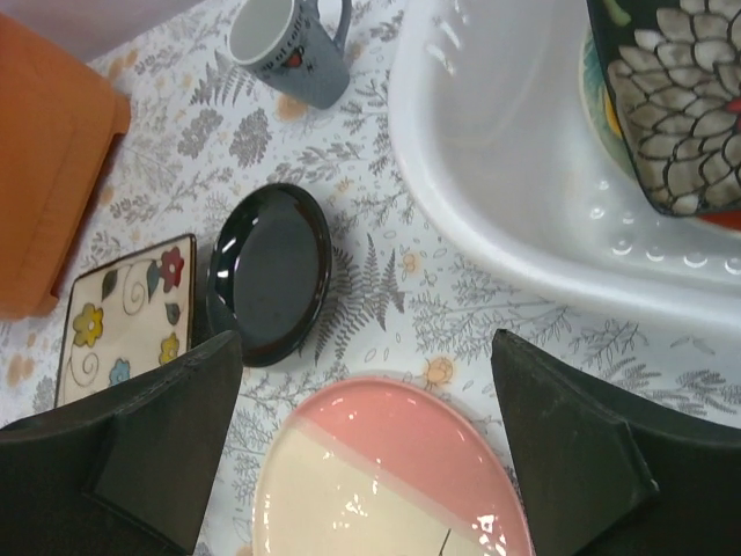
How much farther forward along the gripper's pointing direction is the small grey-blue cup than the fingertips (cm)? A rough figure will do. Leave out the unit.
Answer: 26
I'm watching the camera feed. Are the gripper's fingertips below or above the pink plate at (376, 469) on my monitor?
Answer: above
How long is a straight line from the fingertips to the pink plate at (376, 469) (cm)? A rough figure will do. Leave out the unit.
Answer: 20
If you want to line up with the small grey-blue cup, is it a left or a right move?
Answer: left
